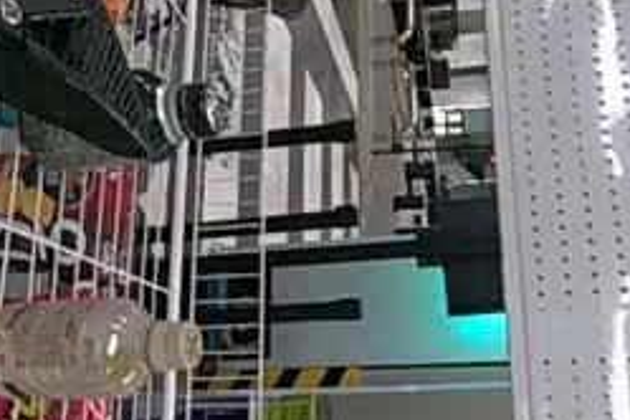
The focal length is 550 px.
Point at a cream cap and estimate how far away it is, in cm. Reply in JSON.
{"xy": [173, 345], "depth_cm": 32.9}
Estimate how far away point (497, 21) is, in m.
0.58
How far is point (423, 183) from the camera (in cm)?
924.1
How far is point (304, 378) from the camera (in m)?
2.23
